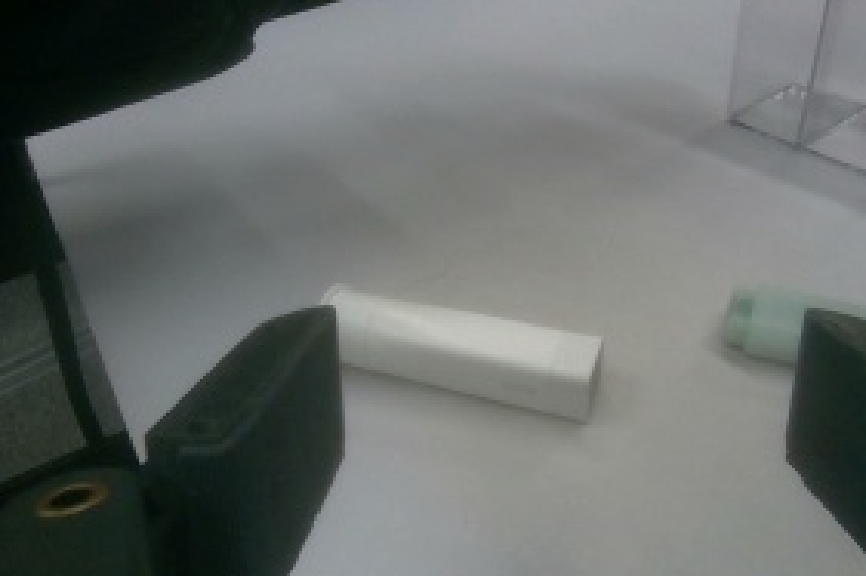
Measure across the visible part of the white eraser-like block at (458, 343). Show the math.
Real size ≈ 2.5 cm
Opposite edges: (450, 389), (465, 311)
Size in pixels = √((465 - 450)² + (389 - 311)²) = 79 px
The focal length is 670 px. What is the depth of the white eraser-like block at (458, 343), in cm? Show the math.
Depth = focal length · real size / size in pixels = 670 · 2.5 / 79 = 21.2 cm
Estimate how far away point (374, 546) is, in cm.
17.7
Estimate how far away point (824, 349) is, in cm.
9.3
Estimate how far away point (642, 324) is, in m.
0.231
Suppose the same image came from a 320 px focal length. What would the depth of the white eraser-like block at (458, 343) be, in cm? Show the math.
Depth = focal length · real size / size in pixels = 320 · 2.5 / 79 = 10.1 cm
